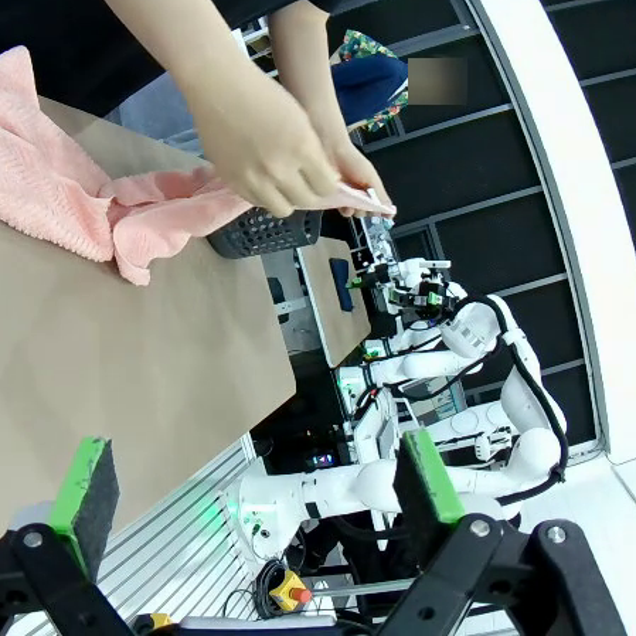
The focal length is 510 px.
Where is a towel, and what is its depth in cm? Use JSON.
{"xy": [0, 153], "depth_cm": 52.6}
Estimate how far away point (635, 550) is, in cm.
257.8
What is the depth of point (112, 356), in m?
0.666
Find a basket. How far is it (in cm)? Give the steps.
Pixel: (255, 233)
Endpoints: (209, 240), (320, 220)
Apparent size = sqrt((320 - 209)^2 + (240 - 220)^2) = 113 px
Physical size: about 23.3 cm
Distance from the camera = focal length * physical size / apparent size = 510 * 23.3 / 113 = 105.2 cm
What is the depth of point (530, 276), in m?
4.215
